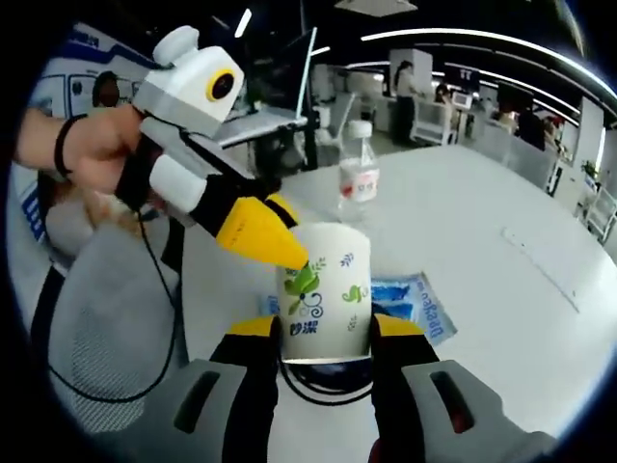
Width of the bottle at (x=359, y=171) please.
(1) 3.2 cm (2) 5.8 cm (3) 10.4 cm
2
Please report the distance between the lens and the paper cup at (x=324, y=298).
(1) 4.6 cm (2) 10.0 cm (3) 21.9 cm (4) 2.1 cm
2
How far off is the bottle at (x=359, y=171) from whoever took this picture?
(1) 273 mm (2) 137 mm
1
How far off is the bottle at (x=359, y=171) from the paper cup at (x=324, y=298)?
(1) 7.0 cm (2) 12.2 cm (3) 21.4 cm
3
